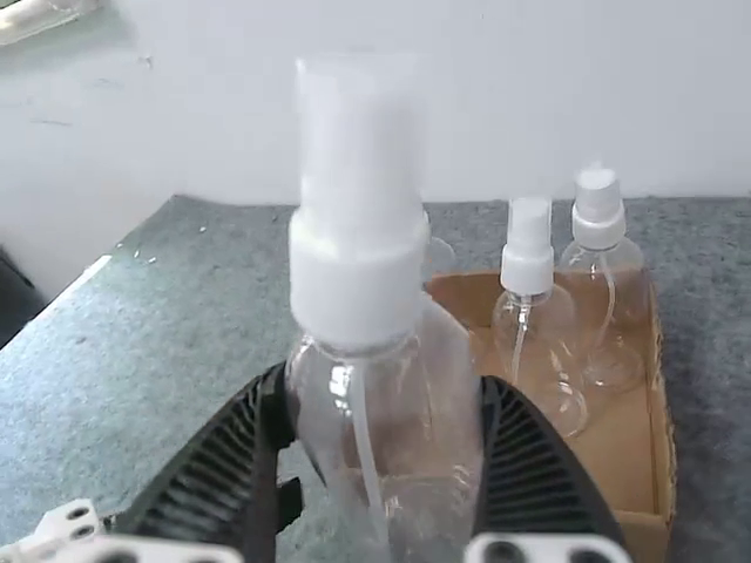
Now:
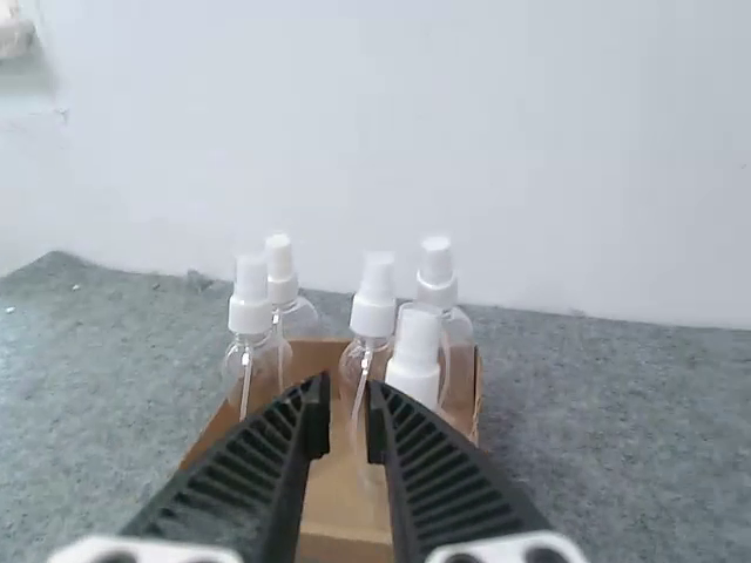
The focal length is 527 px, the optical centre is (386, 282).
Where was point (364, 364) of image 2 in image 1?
[521, 319]
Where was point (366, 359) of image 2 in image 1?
[523, 314]
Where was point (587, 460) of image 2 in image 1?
out of view
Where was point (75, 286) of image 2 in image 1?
[202, 228]
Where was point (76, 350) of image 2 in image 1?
[220, 294]
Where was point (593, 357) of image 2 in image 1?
out of view
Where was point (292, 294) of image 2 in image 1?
[425, 240]
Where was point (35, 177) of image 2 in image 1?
[140, 123]
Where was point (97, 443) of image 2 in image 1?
hidden
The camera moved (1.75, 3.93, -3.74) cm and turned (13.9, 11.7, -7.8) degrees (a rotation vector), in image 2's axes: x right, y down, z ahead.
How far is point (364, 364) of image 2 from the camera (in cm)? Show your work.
Same point in image 1: (521, 319)
Lens distortion: small
With the camera's turn undone = (521, 319) rotated by (-13.9, -11.7, 7.8) degrees = (399, 461)
Disparity in y = 461 − 364 = 97 px
Pixels from centre = 461 − 282 = 179 px
Depth = (focal length × move down − pixels from centre × move ahead) / disparity = (527 × 3.93 − 179 × (-3.74)) / 97 = (2071.11 − (-669.46)) / 97 = 2740.57 / 97 = 28.3 cm
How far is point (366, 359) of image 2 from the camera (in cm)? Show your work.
Same point in image 1: (523, 314)
Lens distortion: small
With the camera's turn undone = (523, 314) rotated by (-13.9, -11.7, 7.8) degrees = (402, 455)
Disparity in y = 455 − 359 = 96 px
Pixels from centre = 455 − 282 = 173 px
Depth = (focal length × move down − pixels from centre × move ahead) / disparity = (527 × 3.93 − 173 × (-3.74)) / 96 = (2071.11 − (-647.02)) / 96 = 2718.13 / 96 = 28.3 cm
